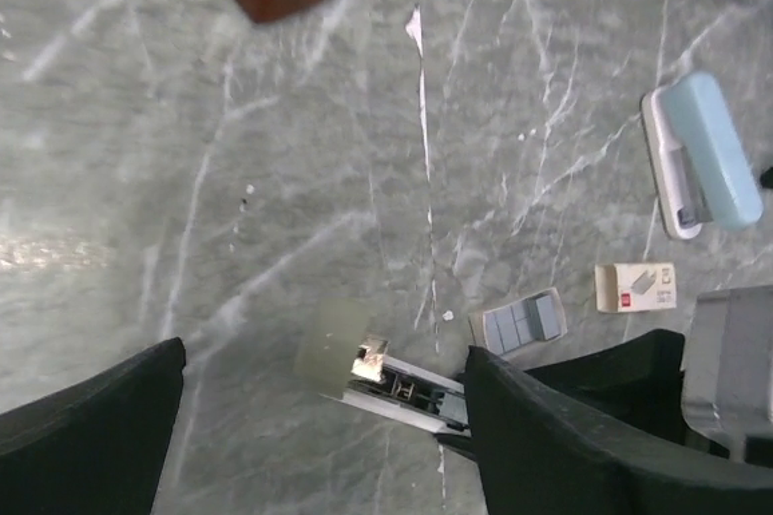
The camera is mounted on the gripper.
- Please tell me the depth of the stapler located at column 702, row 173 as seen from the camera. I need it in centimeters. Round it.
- 34 cm.
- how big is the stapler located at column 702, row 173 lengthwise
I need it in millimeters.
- Roughly 95 mm.
